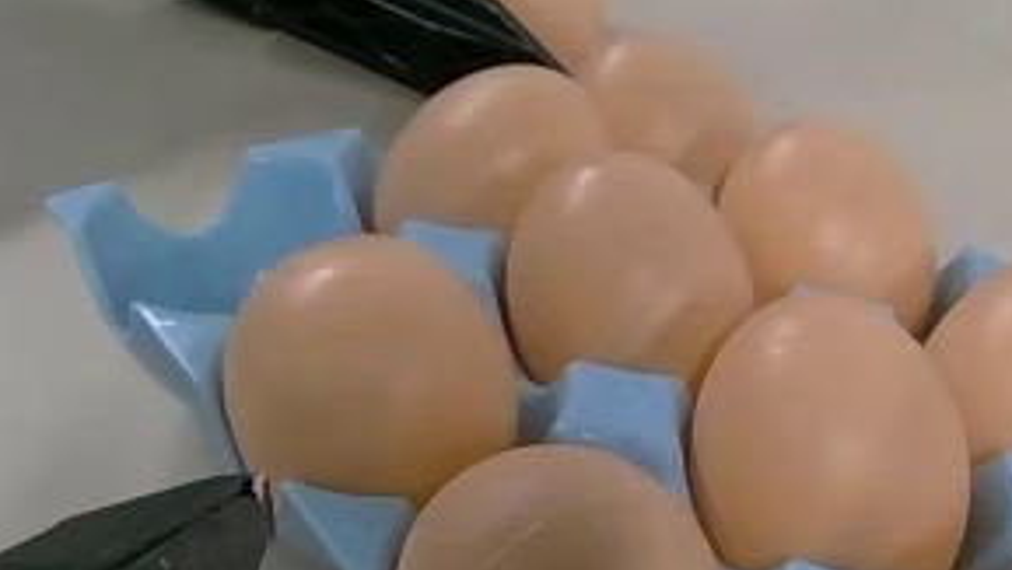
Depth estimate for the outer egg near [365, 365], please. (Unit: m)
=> 0.190 meters.
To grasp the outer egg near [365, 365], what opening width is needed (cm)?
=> 4.0 centimeters.
